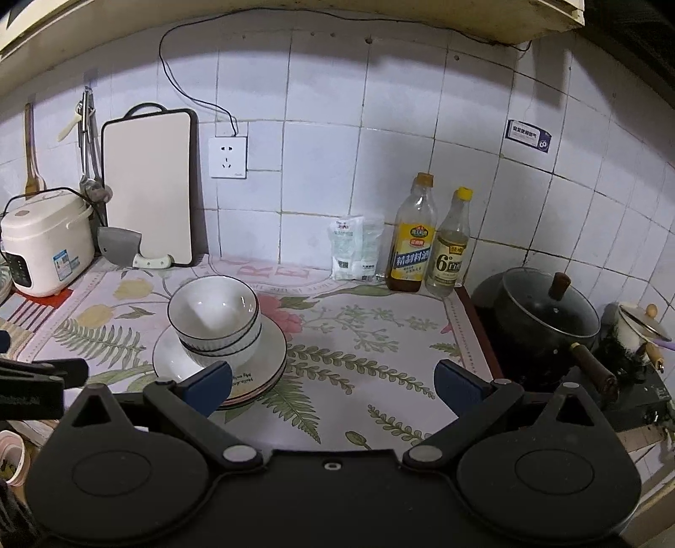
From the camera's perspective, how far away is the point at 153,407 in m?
0.075

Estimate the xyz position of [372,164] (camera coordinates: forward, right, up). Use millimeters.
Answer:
(601, 83, 261)

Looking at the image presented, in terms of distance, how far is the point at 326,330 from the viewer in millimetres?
565

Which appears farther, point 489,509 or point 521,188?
point 521,188

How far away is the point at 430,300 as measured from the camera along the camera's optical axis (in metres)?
0.678

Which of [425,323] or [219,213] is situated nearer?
[425,323]

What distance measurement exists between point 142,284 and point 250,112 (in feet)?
1.442

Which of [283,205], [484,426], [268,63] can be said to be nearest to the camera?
[484,426]

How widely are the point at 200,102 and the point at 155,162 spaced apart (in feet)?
0.554

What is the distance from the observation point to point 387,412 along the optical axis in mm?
427

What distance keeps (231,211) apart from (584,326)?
80.2cm

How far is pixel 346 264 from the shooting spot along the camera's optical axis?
675mm

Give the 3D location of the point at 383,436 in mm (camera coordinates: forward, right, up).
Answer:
(394, 70, -196)

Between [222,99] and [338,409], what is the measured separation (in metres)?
0.619

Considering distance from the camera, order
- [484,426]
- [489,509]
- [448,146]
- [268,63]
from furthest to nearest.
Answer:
[448,146] > [268,63] > [484,426] > [489,509]

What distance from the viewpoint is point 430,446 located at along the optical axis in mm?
59

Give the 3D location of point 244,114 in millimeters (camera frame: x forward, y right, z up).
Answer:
(550, -179, 363)

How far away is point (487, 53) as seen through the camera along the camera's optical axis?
436 millimetres

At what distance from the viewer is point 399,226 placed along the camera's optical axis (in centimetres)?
63.1

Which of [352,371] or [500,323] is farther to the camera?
[500,323]

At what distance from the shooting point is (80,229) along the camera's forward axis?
0.577m

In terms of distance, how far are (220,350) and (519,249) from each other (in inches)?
27.55

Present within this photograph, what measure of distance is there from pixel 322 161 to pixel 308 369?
409mm
